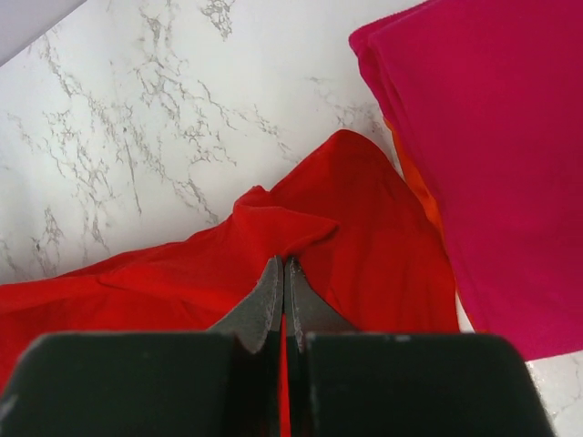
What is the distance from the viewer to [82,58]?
1.389 ft

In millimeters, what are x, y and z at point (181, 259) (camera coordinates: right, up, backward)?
(-98, -37, -322)

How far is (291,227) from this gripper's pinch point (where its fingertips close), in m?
0.02

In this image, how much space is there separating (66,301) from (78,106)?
230 millimetres

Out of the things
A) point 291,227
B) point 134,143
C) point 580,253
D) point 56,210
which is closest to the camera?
point 291,227

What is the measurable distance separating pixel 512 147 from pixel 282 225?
0.14 meters

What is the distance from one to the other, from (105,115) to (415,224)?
0.36 metres

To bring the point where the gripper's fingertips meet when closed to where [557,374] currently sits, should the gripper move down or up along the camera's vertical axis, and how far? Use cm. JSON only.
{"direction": "down", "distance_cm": 8.0}

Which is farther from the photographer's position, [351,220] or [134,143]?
[134,143]

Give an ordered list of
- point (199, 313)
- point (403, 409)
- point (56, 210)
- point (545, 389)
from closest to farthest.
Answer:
point (403, 409) → point (545, 389) → point (199, 313) → point (56, 210)

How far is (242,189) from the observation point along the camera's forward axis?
1.074 ft

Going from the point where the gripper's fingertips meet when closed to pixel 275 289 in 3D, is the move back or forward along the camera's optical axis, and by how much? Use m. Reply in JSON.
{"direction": "back", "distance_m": 0.040}

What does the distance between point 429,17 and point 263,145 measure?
162mm

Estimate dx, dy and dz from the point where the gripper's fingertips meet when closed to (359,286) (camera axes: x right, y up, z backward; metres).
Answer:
(0.054, -0.029, -0.115)

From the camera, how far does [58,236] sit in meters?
0.44

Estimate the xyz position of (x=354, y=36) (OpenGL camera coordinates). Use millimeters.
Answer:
(44, 124, -240)

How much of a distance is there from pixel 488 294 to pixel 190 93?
312 millimetres

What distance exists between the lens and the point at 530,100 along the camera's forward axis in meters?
0.19

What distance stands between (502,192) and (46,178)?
49.7 cm

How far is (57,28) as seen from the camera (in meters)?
0.44

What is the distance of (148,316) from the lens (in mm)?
338

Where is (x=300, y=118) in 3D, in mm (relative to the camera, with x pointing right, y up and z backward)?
(9, 86, -305)

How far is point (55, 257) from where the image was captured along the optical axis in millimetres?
439

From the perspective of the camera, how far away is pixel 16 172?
0.47 metres

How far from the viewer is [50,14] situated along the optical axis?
434 mm

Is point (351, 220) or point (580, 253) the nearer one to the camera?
point (580, 253)

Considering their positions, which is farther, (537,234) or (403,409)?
(537,234)
